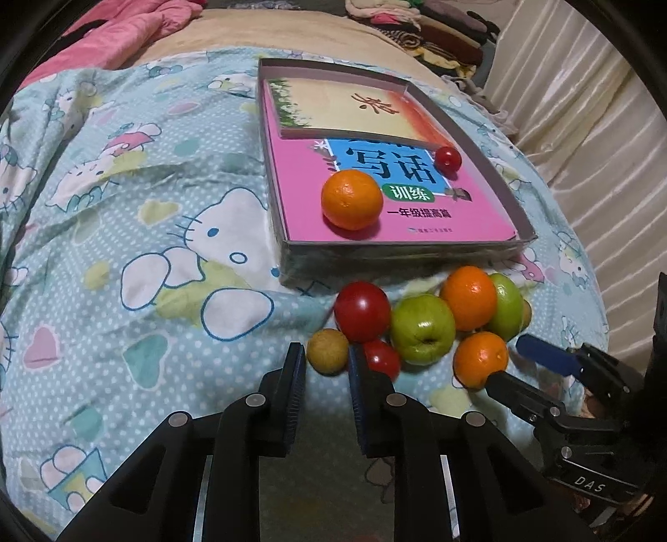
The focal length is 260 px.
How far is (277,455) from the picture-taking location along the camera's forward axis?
2.64 inches

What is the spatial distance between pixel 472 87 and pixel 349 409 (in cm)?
177.6

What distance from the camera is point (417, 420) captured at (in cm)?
6.8

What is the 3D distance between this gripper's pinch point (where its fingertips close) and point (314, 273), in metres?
0.043

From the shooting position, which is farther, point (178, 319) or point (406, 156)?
point (406, 156)

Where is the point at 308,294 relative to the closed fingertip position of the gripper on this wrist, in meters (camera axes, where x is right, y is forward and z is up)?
(-0.011, 0.013, 0.030)

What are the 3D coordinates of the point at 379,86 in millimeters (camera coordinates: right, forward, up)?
(72, 280, 282)

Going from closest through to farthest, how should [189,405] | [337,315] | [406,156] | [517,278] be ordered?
[189,405] → [337,315] → [517,278] → [406,156]

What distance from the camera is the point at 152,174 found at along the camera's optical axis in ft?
0.460

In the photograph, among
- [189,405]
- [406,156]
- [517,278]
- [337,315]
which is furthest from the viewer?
[406,156]

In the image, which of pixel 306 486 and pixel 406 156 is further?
pixel 406 156

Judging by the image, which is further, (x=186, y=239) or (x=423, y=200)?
(x=423, y=200)

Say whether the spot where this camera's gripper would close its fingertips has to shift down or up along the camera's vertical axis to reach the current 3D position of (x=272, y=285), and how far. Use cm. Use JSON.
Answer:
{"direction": "up", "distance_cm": 3.5}

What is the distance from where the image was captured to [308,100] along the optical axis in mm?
214

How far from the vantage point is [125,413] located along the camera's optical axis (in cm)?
8.6

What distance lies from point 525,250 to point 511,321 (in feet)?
0.378

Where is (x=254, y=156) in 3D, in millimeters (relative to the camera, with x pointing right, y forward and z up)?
(-56, 170, 97)

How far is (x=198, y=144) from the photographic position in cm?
16.3

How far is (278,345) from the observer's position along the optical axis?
11.3 cm

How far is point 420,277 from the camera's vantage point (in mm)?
160

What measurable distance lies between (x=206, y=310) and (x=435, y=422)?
10.4cm

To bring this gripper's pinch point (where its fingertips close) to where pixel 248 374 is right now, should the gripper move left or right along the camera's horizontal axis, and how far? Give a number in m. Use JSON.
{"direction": "left", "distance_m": 0.034}

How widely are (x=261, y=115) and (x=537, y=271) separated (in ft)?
0.933

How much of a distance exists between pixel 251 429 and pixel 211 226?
118mm

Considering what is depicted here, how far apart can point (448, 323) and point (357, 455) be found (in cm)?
8.3

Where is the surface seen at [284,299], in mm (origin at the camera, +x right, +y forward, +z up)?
(-21, 122, -7)

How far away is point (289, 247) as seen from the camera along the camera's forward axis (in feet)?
0.369
